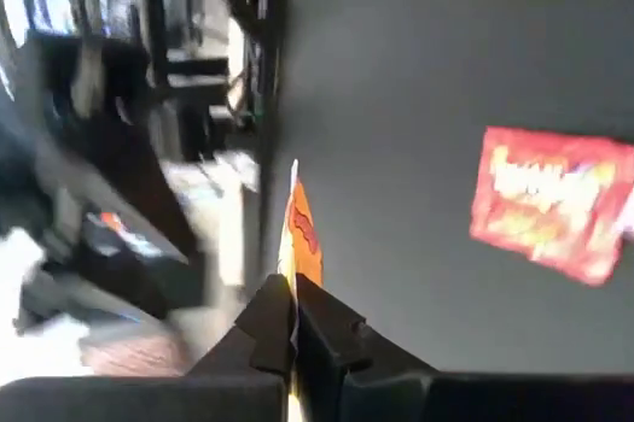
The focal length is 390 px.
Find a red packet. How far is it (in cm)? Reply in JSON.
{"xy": [554, 176], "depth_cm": 22.1}
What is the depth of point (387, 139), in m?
0.351
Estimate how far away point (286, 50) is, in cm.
49.5
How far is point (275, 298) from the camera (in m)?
0.082
